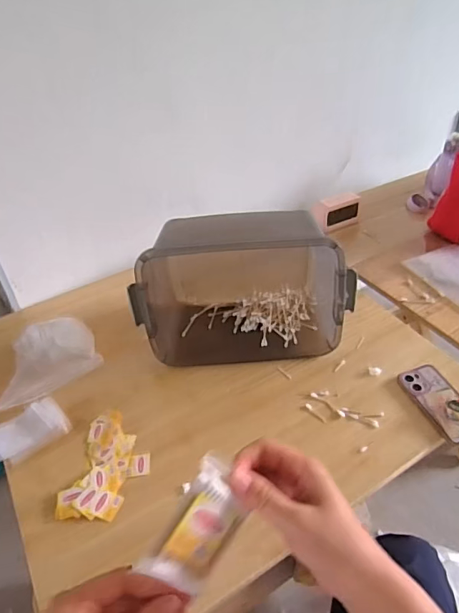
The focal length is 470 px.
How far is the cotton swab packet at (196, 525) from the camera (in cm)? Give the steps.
Edge pixels: (221, 459), (148, 576)
True size ≈ 9.9 cm
Apparent size = √((221 − 148)² + (576 − 459)²) = 138 px
Distance = focal length × true size ÷ apparent size = 470 × 9.9 ÷ 138 = 33.7 cm
